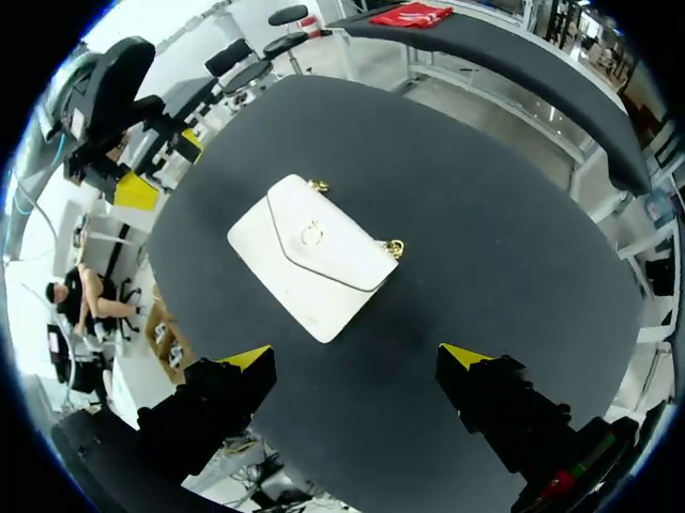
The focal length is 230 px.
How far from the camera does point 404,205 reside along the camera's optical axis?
1.078 feet

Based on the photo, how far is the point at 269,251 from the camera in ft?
0.884

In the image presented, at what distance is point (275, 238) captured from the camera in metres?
0.272

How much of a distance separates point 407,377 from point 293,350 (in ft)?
0.548

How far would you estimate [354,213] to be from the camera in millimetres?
341

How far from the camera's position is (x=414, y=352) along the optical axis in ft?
0.914

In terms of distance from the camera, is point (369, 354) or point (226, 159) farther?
point (226, 159)

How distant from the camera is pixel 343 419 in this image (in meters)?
0.273

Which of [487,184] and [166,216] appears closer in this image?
[487,184]

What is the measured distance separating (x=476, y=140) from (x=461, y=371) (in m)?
0.419

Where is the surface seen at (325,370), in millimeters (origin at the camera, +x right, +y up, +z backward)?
(-42, -148, -295)

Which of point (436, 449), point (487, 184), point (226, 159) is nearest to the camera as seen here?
point (436, 449)

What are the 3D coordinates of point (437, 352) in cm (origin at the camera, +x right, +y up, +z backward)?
(10.9, -11.5, -27.3)

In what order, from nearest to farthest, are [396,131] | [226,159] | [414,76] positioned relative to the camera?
[396,131]
[226,159]
[414,76]

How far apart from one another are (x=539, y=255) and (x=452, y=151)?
0.759ft

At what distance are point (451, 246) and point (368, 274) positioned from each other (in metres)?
0.135

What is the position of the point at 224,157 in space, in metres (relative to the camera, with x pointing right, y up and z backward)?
(-0.325, 0.268, -0.448)

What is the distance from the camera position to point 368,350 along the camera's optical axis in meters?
0.291

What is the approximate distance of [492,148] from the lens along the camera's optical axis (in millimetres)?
325

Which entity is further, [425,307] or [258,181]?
[258,181]

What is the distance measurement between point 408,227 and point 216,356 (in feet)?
1.305

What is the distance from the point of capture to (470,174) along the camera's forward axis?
320 mm
